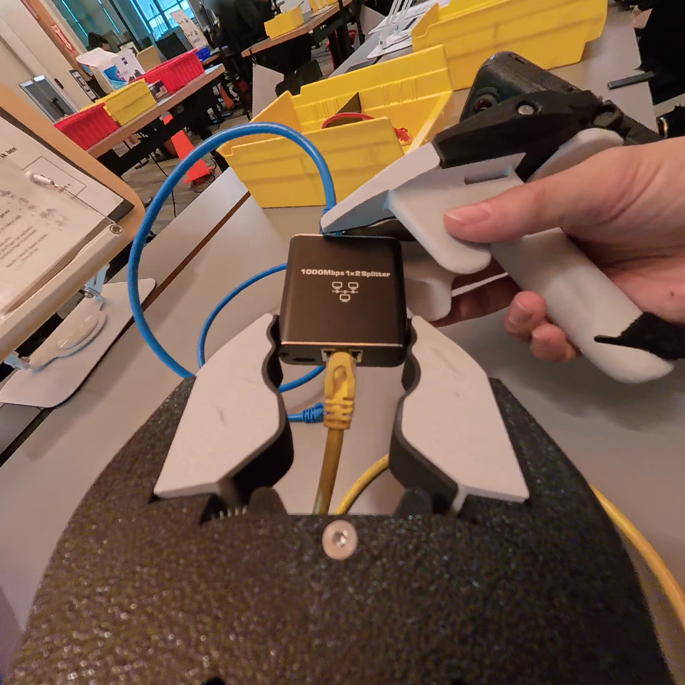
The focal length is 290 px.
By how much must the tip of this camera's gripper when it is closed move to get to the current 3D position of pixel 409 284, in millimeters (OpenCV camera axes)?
(37, -21, 14)

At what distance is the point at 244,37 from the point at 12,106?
3593 mm

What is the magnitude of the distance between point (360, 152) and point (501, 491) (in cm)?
38.7

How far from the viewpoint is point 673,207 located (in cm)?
9.8

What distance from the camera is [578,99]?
119 millimetres

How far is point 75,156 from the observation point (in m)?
0.358

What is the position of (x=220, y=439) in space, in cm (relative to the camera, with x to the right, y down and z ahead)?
(-3.0, 2.4, 7.0)

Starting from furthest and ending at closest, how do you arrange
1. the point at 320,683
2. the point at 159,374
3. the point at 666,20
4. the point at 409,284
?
the point at 666,20, the point at 159,374, the point at 409,284, the point at 320,683

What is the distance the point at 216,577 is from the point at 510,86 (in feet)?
0.826

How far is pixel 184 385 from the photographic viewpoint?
0.086 meters

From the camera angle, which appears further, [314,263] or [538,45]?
[538,45]

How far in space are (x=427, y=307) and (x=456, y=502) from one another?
109 mm

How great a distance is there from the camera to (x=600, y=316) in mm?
124

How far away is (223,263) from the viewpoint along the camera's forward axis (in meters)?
0.439

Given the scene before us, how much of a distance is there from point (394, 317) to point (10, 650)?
357 millimetres

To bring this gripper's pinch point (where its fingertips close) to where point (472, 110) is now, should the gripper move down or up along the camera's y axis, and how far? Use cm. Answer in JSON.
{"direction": "up", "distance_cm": 14.2}

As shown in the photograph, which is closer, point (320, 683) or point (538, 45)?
point (320, 683)

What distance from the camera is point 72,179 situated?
1.149ft

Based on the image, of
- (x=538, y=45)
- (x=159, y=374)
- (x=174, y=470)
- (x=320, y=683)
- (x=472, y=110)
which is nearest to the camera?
(x=320, y=683)

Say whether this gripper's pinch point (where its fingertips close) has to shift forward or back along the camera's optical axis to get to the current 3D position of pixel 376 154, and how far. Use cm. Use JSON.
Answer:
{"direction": "forward", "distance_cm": 19.8}

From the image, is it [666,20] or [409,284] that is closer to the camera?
[409,284]

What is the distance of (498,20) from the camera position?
467 millimetres

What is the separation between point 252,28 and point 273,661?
400.6 centimetres

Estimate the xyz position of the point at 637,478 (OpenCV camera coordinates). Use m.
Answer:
(0.162, 0.075, 0.158)

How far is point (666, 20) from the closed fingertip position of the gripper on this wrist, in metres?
0.957

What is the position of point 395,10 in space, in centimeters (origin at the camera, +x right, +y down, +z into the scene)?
(16.4, -103.1, 89.2)

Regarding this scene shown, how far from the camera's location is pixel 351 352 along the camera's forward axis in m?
0.113
